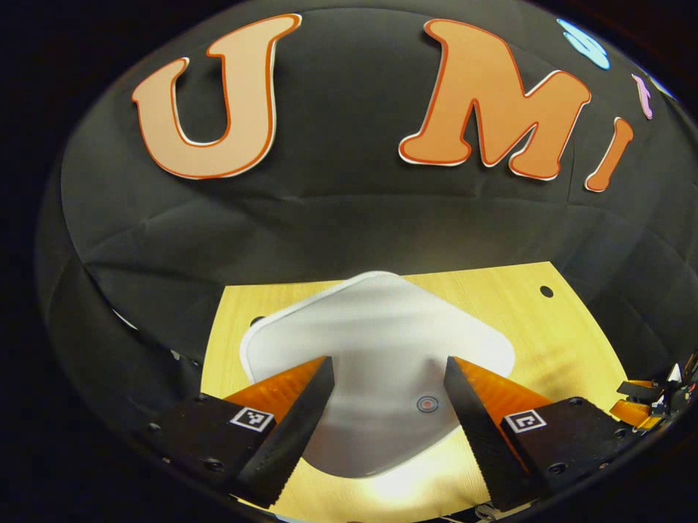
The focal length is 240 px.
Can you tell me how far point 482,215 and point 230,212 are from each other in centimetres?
54.6

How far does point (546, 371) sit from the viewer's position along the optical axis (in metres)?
0.39

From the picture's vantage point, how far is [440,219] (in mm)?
477

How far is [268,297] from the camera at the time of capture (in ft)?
2.31

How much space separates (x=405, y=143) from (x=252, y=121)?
0.787 ft

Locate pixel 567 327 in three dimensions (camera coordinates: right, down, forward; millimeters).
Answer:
(683, 238, 481)

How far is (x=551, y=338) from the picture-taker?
0.47 meters

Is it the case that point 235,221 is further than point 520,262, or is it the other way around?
point 520,262

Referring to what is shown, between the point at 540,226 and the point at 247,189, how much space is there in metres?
0.73

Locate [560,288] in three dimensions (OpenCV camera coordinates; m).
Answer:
(0.779, 0.108, 0.616)

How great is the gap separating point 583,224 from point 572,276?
405 mm

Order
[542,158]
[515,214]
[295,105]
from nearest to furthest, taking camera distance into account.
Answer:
[295,105] → [542,158] → [515,214]

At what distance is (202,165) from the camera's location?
323mm

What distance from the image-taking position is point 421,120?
288 mm

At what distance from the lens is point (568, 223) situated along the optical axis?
1.628 feet

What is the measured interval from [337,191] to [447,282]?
1.595 ft

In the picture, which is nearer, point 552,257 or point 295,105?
point 295,105

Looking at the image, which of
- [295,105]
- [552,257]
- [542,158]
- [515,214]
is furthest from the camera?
[552,257]

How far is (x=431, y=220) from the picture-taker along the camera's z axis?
48.0 cm

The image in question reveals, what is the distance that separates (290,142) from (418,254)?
42.9cm

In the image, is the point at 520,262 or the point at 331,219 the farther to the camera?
the point at 520,262

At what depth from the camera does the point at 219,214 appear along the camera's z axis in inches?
17.08

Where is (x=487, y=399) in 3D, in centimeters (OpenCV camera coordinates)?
(6.4, 7.6, 8.1)
